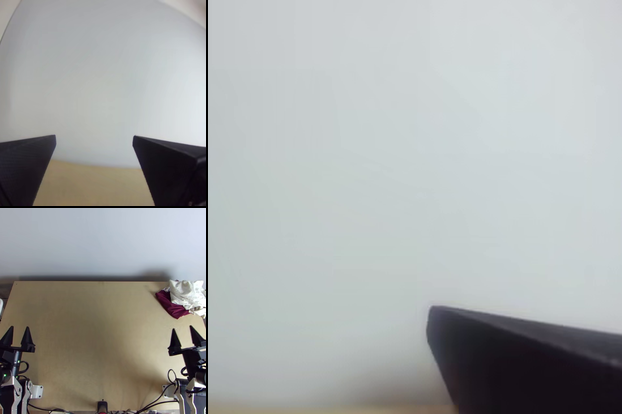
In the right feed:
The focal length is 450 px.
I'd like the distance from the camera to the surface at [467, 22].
I'd estimate 68.3 cm.
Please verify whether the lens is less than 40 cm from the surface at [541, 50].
No.
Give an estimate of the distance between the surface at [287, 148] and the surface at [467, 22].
approx 35.5 cm
